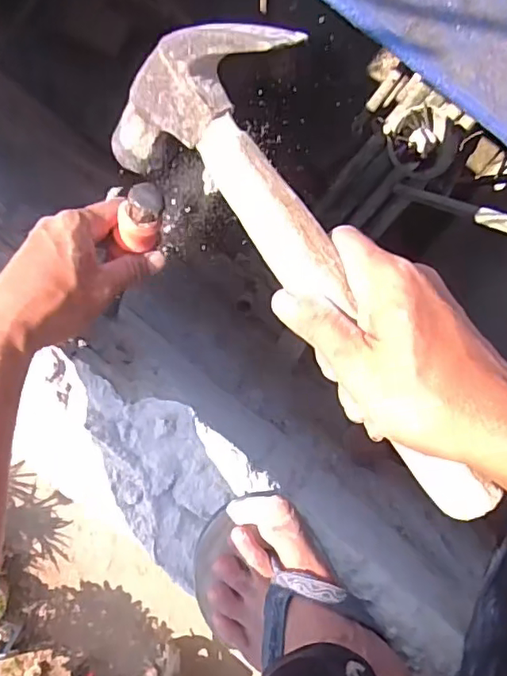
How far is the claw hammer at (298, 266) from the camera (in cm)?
30.3
